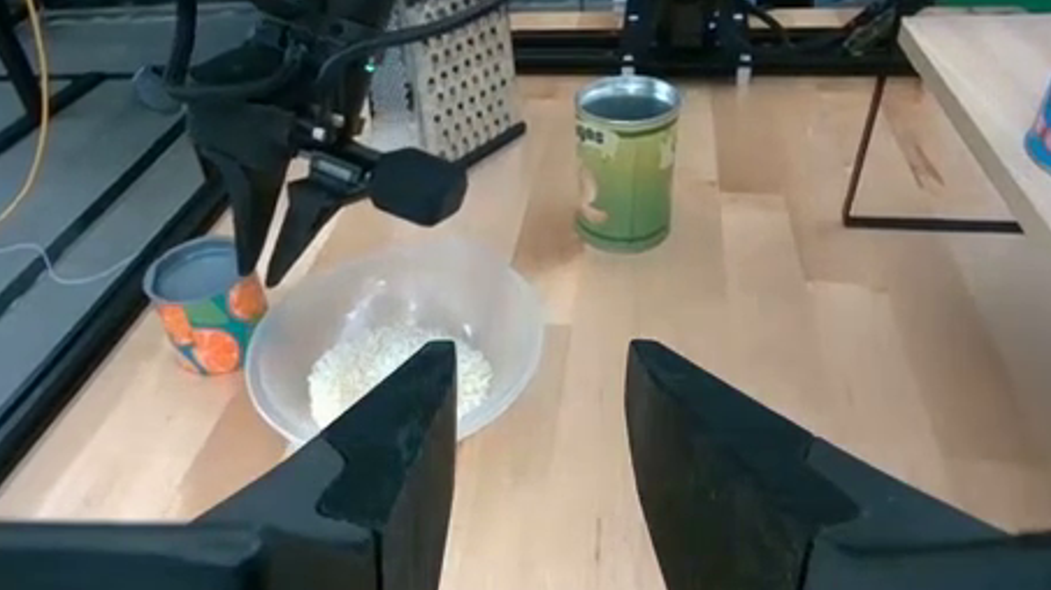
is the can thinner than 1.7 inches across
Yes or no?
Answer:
No
